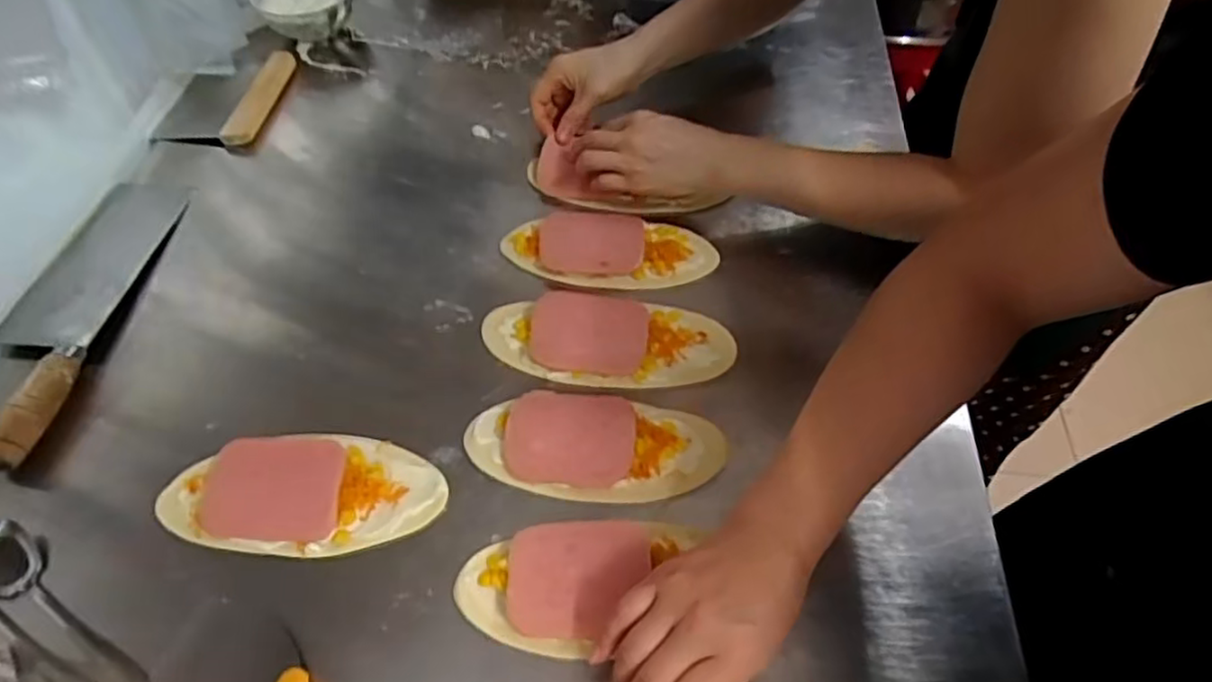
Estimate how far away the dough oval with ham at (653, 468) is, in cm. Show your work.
Endpoints: (462, 446), (727, 454)
Real size ≈ 19.9 cm
Size in pixels = √((727 − 462)² + (454 − 446)²) = 265 px
Focal length ≈ 680 px
Depth = focal length × real size / size in pixels = 680 × 19.9 / 265 = 51.1 cm
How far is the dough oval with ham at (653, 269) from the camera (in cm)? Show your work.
Endpoints: (500, 242), (720, 259)
Real size ≈ 20.5 cm
Size in pixels = √((720 − 500)² + (259 − 242)²) = 221 px
Depth = focal length × real size / size in pixels = 680 × 20.5 / 221 = 63.1 cm
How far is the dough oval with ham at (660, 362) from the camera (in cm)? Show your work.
Endpoints: (480, 328), (737, 357)
Real size ≈ 21.5 cm
Size in pixels = √((737 − 480)² + (357 − 328)²) = 259 px
Depth = focal length × real size / size in pixels = 680 × 21.5 / 259 = 56.4 cm
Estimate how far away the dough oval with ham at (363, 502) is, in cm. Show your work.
Endpoints: (156, 496), (448, 496)
Real size ≈ 21.0 cm
Size in pixels = 448 − 156 = 292 px
Depth = focal length × real size / size in pixels = 680 × 21.0 / 292 = 48.9 cm
